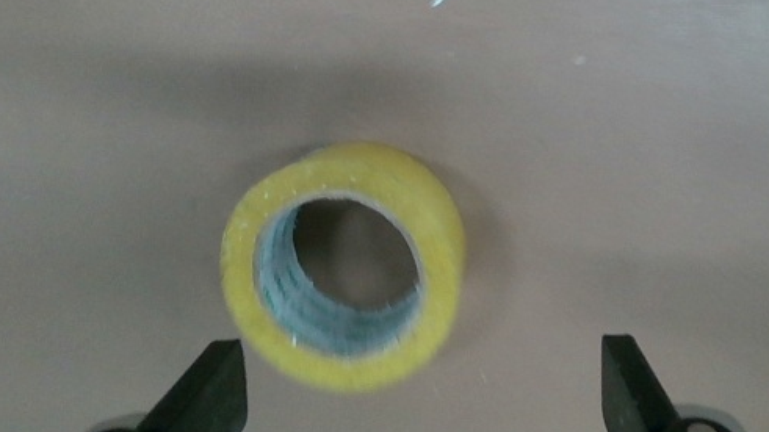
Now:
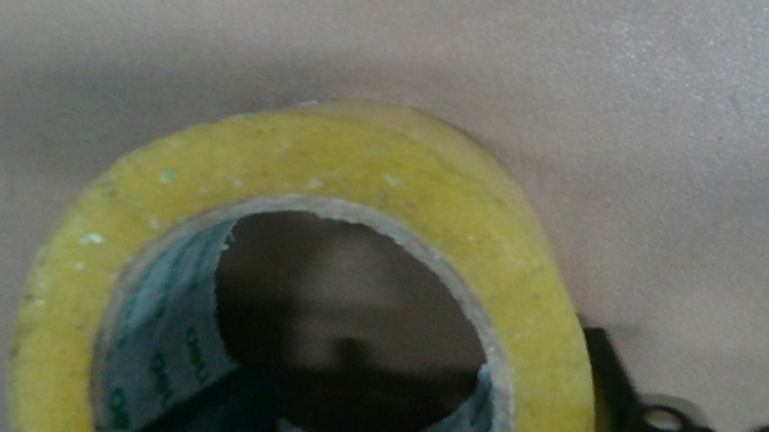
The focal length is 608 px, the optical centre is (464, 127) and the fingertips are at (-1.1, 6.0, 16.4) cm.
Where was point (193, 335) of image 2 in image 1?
[287, 264]
